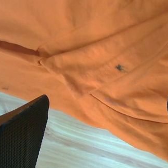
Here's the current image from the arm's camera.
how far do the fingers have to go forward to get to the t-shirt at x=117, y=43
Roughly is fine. 7 centimetres
